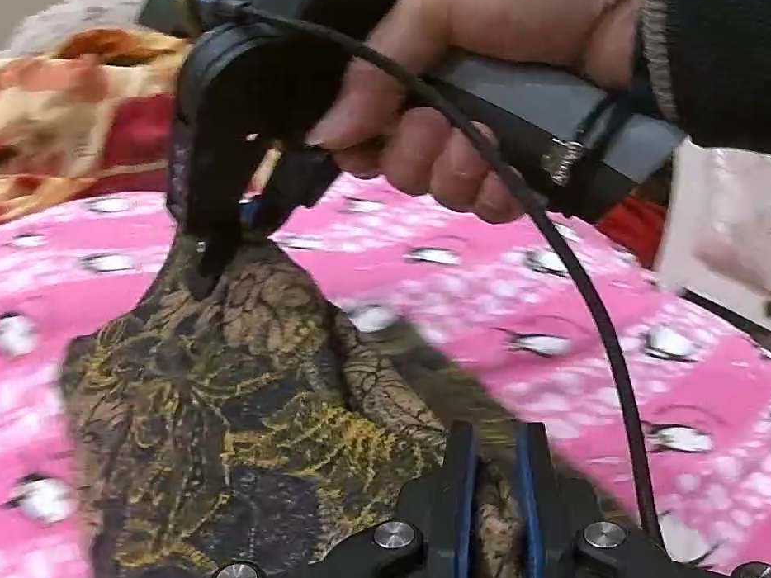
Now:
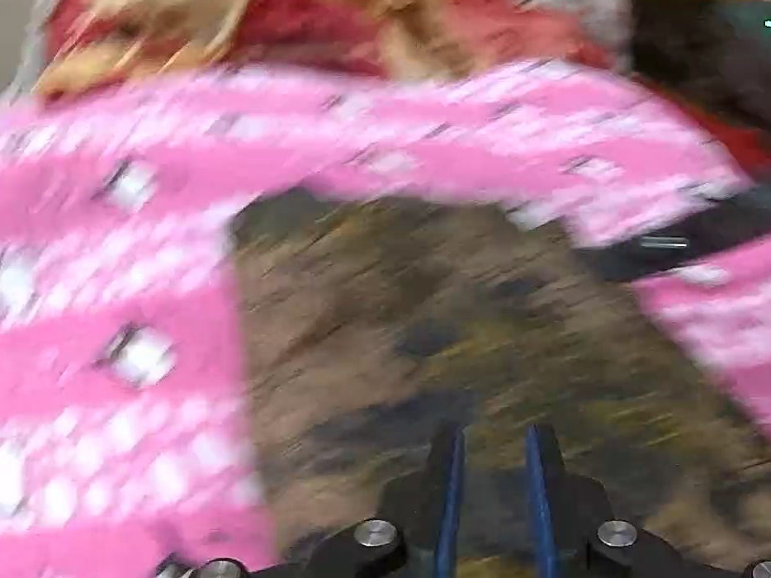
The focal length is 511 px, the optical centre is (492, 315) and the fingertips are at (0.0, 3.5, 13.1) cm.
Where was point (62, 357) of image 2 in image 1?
out of view
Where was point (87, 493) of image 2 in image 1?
out of view
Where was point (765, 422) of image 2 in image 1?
[622, 479]
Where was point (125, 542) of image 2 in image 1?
out of view
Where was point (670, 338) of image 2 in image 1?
[517, 413]
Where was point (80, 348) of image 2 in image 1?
out of view
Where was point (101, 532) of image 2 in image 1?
out of view
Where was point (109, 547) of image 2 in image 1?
out of view
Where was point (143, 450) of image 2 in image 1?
out of view
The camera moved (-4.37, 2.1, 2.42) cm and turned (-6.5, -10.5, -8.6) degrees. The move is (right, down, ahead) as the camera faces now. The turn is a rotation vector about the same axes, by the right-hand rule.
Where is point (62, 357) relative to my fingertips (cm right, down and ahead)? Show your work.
Match in image 1: out of view, so can't triangulate
Depth by eye ~ 20.5 cm
Right of the camera ~ -23.7 cm
Down from the camera ~ 2.3 cm
Offset = (right, down, depth) - fingertips = (-23.7, 2.3, 20.5) - (0.0, 3.5, 13.1) = (-23.7, -1.2, 7.4) cm
Between the fingers? no
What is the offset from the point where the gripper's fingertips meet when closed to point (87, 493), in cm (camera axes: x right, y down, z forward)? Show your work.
Match in image 1: out of view, so can't triangulate
Depth by eye ~ 16.3 cm
Right of the camera ~ -18.1 cm
Down from the camera ~ 7.9 cm
Offset = (right, down, depth) - fingertips = (-18.1, 7.9, 16.3) - (0.0, 3.5, 13.1) = (-18.1, 4.4, 3.2) cm
Between the fingers? no
